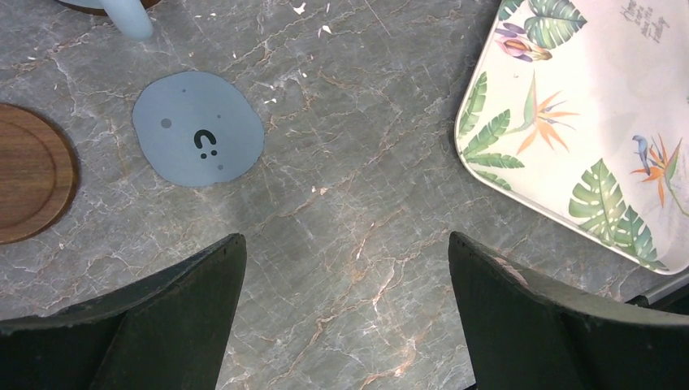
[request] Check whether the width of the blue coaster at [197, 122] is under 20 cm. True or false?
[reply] True.
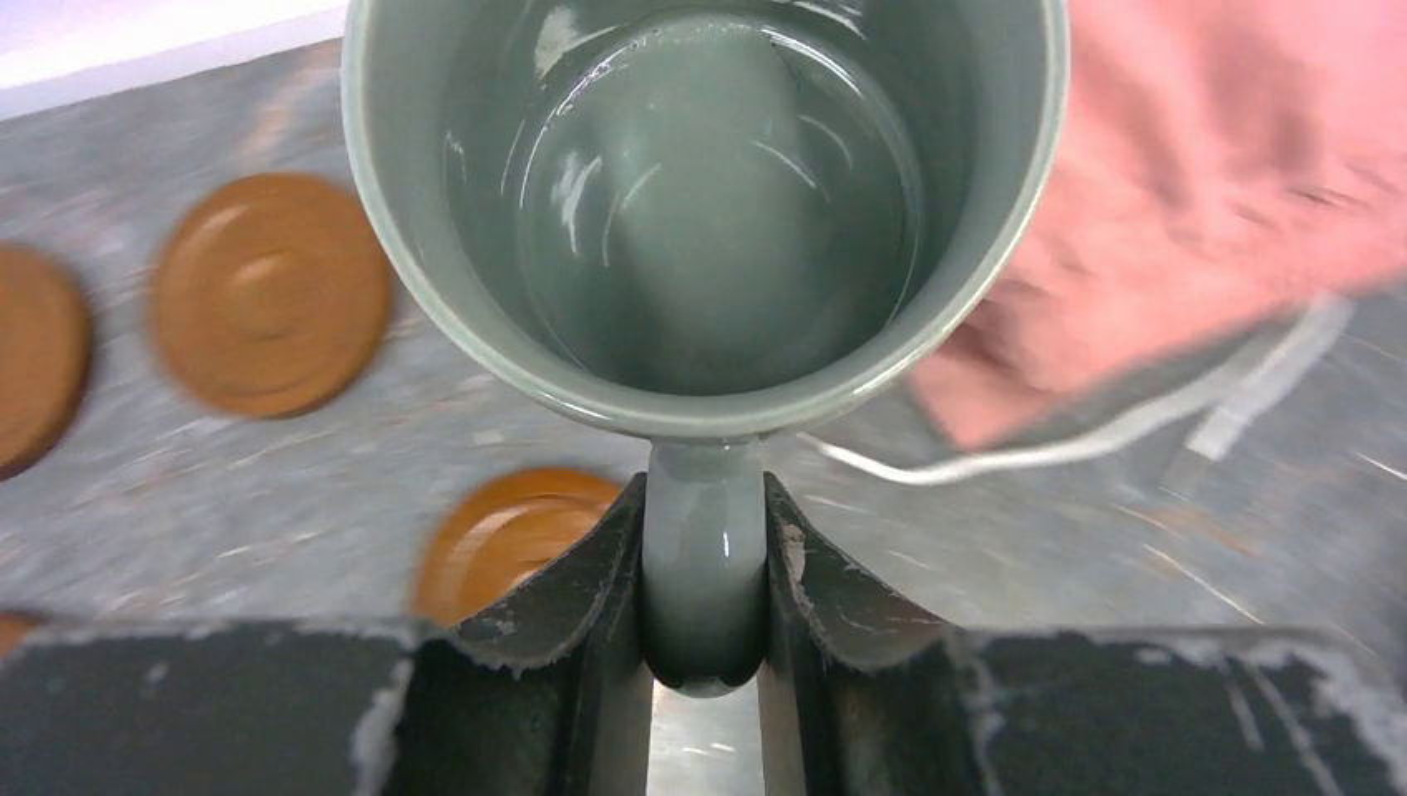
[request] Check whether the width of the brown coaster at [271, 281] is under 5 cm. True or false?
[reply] False.
